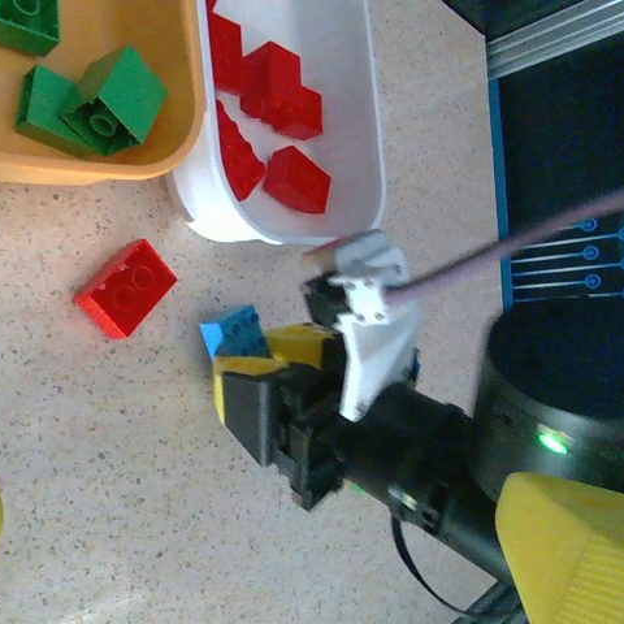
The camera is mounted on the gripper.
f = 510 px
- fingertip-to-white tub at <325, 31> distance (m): 0.39
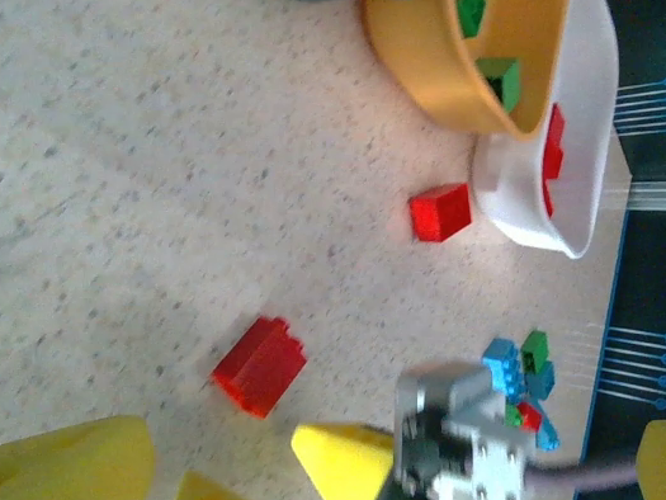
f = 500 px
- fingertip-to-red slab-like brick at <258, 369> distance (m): 0.16
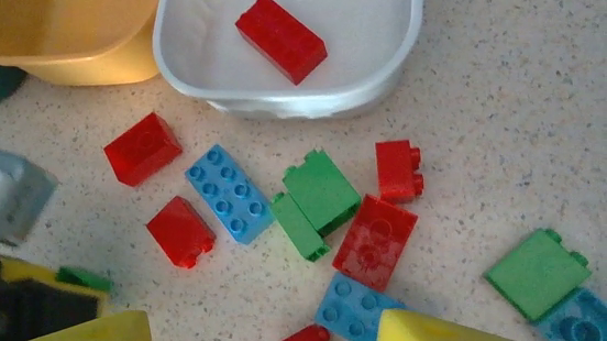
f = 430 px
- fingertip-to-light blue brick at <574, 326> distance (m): 0.20
